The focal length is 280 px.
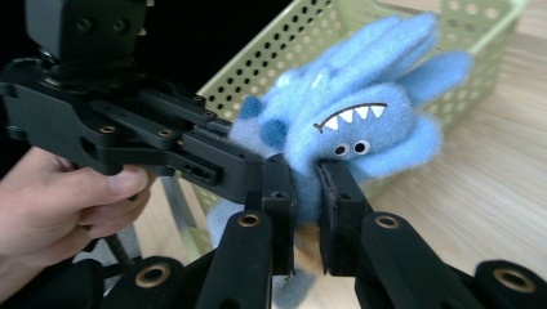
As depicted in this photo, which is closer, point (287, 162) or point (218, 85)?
point (287, 162)

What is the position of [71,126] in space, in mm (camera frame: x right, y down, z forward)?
(-90, -12, 125)

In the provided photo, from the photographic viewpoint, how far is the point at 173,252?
33.9 centimetres

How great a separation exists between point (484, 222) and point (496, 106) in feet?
0.34

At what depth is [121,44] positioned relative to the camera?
167mm

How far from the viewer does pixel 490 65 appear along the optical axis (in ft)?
0.69

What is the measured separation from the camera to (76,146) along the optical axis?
12.7 centimetres

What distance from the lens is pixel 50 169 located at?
6.03 inches

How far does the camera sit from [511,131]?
22.1cm

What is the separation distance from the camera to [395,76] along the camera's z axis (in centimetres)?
9.2

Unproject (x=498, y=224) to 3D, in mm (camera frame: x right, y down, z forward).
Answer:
(159, 50, 197)

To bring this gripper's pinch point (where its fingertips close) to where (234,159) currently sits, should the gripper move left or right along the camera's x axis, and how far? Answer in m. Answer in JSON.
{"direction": "left", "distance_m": 0.025}

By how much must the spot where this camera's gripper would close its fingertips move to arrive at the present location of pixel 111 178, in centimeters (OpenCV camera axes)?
(-8.7, 0.5, 2.2)

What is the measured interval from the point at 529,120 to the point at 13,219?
13.59 inches

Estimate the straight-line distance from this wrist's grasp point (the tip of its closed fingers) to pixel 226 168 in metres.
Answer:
0.03

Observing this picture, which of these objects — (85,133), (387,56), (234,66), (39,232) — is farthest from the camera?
(234,66)

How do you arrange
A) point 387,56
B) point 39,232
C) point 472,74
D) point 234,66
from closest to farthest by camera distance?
1. point 387,56
2. point 39,232
3. point 472,74
4. point 234,66

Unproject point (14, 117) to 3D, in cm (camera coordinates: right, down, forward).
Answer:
(-12.4, -1.8, 13.4)

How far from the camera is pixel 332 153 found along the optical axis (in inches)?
3.59

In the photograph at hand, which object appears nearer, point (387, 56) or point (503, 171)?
point (387, 56)

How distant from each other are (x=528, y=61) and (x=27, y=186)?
373 mm

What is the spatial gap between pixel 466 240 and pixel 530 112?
11.7cm

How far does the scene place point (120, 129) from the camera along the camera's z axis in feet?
0.40

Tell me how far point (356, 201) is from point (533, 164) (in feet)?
0.71

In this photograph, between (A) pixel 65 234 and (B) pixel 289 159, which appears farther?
(A) pixel 65 234

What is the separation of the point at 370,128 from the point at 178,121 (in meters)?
0.11

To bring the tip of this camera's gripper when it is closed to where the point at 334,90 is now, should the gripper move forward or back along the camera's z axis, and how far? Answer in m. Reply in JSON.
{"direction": "back", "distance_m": 0.026}
